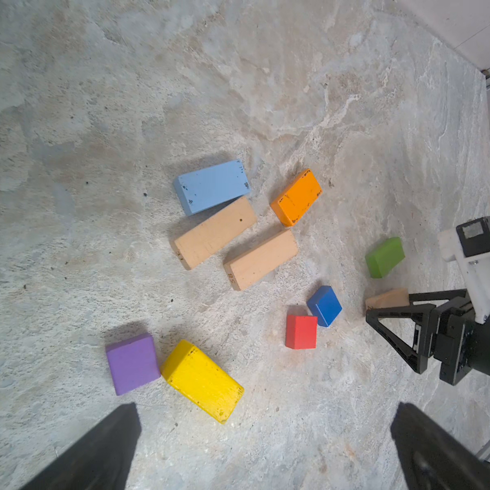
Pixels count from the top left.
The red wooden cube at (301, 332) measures 0.032 metres across.
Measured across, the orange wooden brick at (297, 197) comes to 0.031 metres.
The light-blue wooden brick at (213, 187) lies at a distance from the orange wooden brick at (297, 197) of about 0.090 metres.
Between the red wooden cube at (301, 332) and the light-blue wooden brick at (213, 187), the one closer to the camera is the light-blue wooden brick.
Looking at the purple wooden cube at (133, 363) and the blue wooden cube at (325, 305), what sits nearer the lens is the purple wooden cube.
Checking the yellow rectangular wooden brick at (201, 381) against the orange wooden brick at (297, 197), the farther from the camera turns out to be the orange wooden brick.
